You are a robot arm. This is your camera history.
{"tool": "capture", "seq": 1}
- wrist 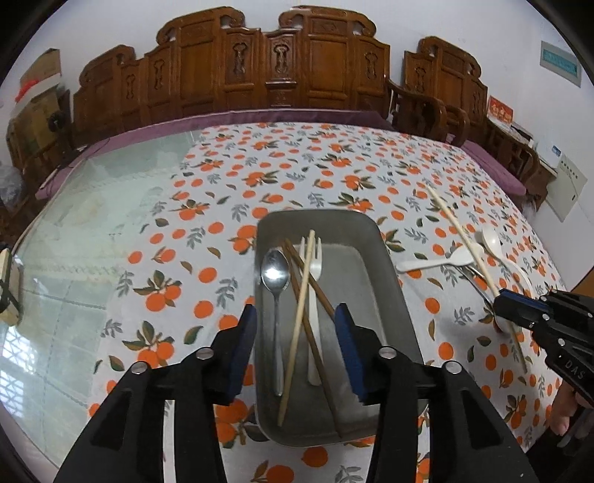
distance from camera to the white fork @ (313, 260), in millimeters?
The white fork @ (313, 260) sits about 246 mm away.
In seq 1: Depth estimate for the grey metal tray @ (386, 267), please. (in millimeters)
205 mm or so.
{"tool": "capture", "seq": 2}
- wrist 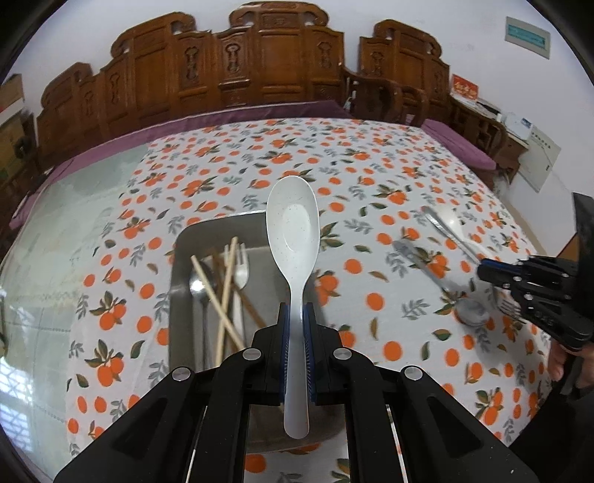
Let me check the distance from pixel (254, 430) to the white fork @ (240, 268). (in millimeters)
About 162 mm, straight-line.
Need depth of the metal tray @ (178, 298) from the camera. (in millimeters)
That's 180 mm.
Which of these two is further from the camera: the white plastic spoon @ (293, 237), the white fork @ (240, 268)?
The white fork.
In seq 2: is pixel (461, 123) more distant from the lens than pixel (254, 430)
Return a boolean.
true
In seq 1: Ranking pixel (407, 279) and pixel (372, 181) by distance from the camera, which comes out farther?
Pixel (372, 181), it's more distant.
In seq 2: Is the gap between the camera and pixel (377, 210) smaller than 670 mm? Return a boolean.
true
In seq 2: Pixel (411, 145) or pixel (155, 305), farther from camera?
Pixel (411, 145) is deeper.
